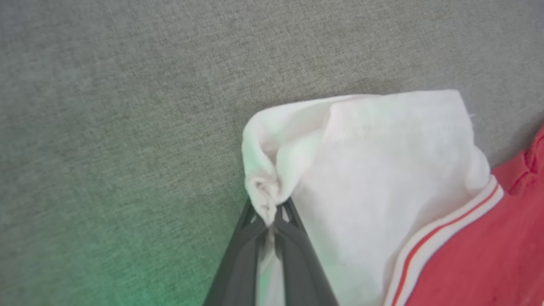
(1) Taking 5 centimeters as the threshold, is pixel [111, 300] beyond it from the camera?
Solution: yes
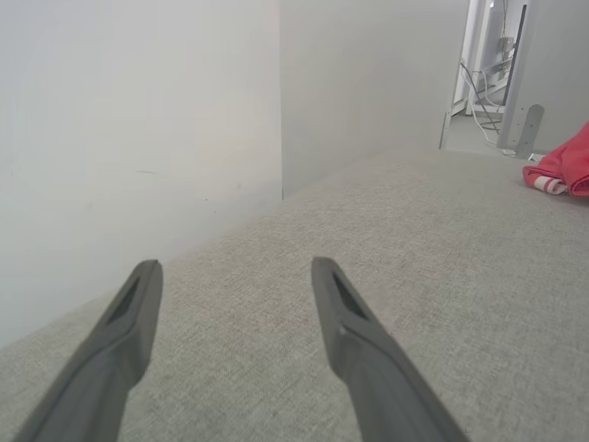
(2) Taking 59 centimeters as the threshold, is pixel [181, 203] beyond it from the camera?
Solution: no
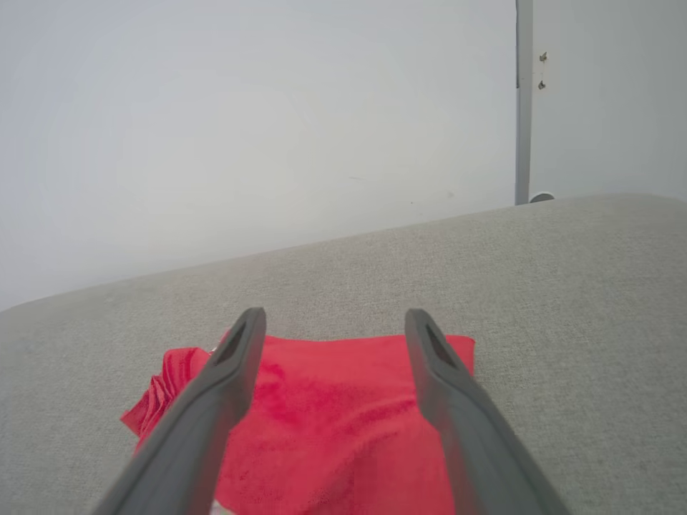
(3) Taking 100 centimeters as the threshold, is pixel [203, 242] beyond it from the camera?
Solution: no
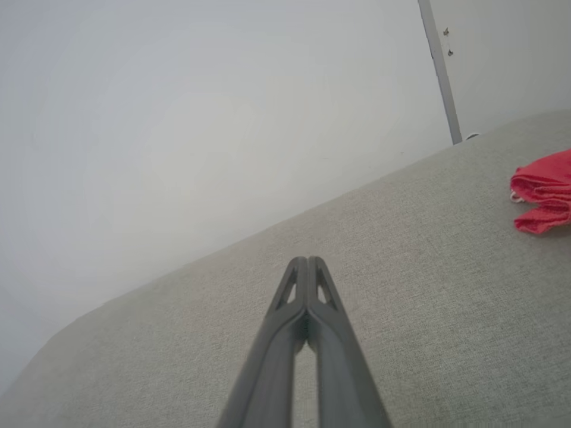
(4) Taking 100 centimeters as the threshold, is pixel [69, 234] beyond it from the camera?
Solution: no
